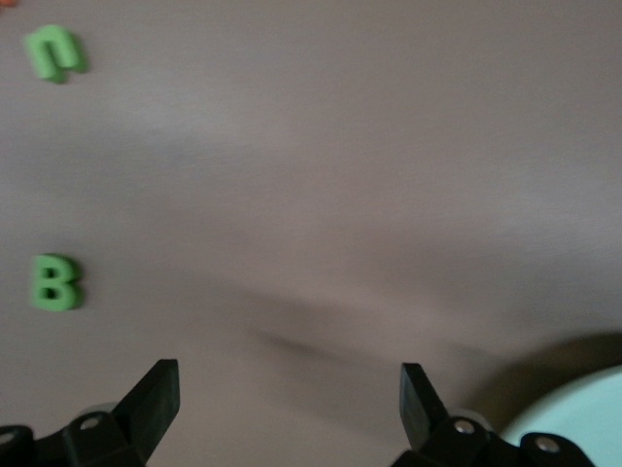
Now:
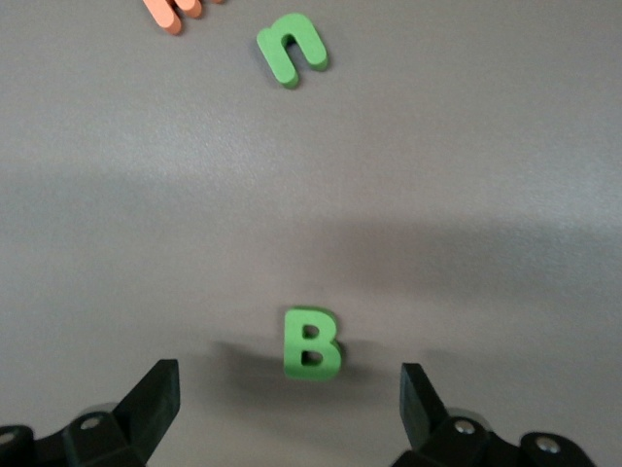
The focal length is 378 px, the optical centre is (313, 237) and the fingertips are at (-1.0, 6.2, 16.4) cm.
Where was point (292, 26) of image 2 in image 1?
[52, 36]
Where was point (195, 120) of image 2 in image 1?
out of view
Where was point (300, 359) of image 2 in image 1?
[43, 293]
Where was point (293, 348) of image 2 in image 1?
[37, 284]
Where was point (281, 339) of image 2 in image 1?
[27, 275]
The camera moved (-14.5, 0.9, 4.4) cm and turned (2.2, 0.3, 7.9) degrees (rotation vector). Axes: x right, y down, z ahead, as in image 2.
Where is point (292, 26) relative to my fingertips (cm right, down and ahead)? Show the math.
In image 1: (52, 36)
Lens distortion: small
Without the rotation = (52, 36) rotated by (-2.2, -0.3, -7.9) degrees = (30, 91)
Disparity in x = 30 - 292 = -262 px
Pixels from centre = 30 - 313 = -283 px
Depth = (focal length * move right - pixels from centre * move ahead) / disparity = (378 * (-14.5) - (-283) * 4.4) / (-262) = (-5481 - (-1245.2)) / (-262) = -4235.8 / (-262) = 16.2 cm
Right of the camera = (x - centre x) * depth / focal length = (292 - 313) * 16.2 / 378 = -0.9 cm
Down from the camera = (y - centre y) * depth / focal length = (26 - 237) * 16.2 / 378 = -9.0 cm
Offset = (right, down, depth) - fingertips = (-0.9, -9.0, 16.2) - (-1.0, 6.2, 16.4) = (0.1, -15.2, -0.2) cm
Between the fingers? no
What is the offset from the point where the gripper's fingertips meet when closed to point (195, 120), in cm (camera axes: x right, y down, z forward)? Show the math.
In image 1: out of view, so can't triangulate
Estimated depth ~ 16.7 cm
Right of the camera = (x - centre x) * depth / focal length = (195 - 313) * 16.7 / 378 = -5.2 cm
Down from the camera = (y - centre y) * depth / focal length = (120 - 237) * 16.7 / 378 = -5.2 cm
Offset = (right, down, depth) - fingertips = (-5.2, -5.2, 16.7) - (-1.0, 6.2, 16.4) = (-4.2, -11.4, 0.3) cm
Between the fingers? no
